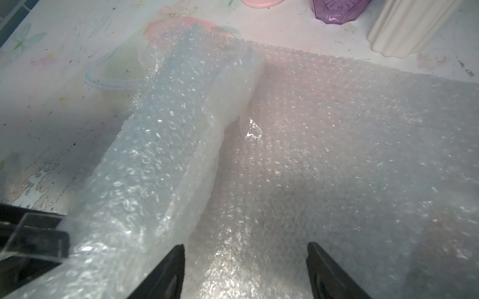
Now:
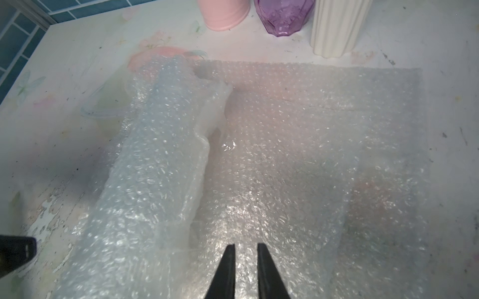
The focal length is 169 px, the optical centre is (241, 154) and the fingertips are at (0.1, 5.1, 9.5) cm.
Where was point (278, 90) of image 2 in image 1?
[325, 87]
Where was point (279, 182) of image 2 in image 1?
[323, 200]
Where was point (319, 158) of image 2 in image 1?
[378, 180]
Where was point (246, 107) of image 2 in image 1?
[287, 102]
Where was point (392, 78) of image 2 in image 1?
[473, 95]
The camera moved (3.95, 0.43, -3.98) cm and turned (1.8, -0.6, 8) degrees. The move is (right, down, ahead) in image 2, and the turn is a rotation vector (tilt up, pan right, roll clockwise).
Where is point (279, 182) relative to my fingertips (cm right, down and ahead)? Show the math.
Same point in image 1: (323, 200)
Lens distortion: small
Corrected for the turn = (323, 200) rotated by (-1.8, 0.6, -8) degrees = (332, 194)
Parallax in x = 332 - 279 = 53 px
Pixels from centre = 332 - 241 = 91 px
Depth = (focal length · move right - pixels from centre · move ahead) / parallax = (169 · 3.95 - 91 · (-3.98)) / 53 = (667.55 - (-362.18)) / 53 = 1029.73 / 53 = 19.4 cm
Right of the camera ≈ 4.4 cm
Down from the camera ≈ 2.9 cm
From the fingertips = (right, down, depth) - fingertips = (4.4, 2.9, 19.4) - (0.1, 5.1, 9.5) = (4.3, -2.2, 9.9) cm
Would the fingertips close on that exact spot? no
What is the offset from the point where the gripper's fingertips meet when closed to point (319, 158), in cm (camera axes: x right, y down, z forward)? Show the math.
Same point in image 1: (378, 180)
Lens distortion: small
Corrected for the turn = (378, 180) rotated by (-1.8, 0.6, -8) degrees = (384, 166)
Parallax in x = 384 - 319 = 65 px
Pixels from centre = 384 - 241 = 143 px
Depth = (focal length · move right - pixels from centre · move ahead) / parallax = (169 · 3.95 - 143 · (-3.98)) / 65 = (667.55 - (-569.14)) / 65 = 1236.69 / 65 = 19.0 cm
Right of the camera = (x - centre x) · depth / focal length = (319 - 241) · 19.0 / 169 = 8.8 cm
Down from the camera = (y - centre y) · depth / focal length = (158 - 154) · 19.0 / 169 = 0.4 cm
From the fingertips = (right, down, depth) - fingertips = (8.8, 0.4, 19.0) - (0.1, 5.1, 9.5) = (8.7, -4.7, 9.5) cm
Would the fingertips close on that exact spot? no
